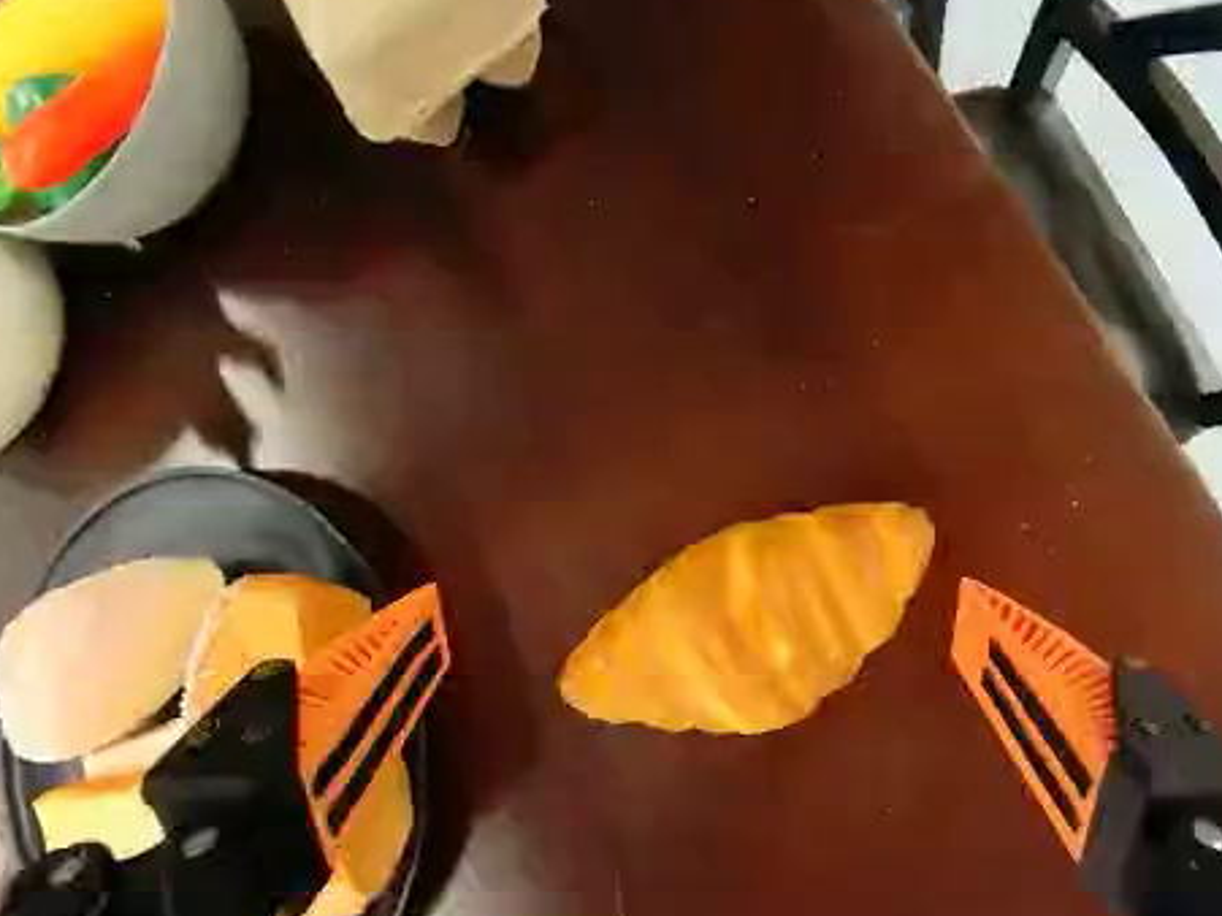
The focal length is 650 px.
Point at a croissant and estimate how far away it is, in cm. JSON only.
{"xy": [749, 624], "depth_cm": 20.9}
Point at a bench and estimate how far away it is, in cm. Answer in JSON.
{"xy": [703, 334], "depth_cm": 27.0}
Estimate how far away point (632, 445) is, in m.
0.273
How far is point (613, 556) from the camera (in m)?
0.271
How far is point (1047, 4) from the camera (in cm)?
47.7
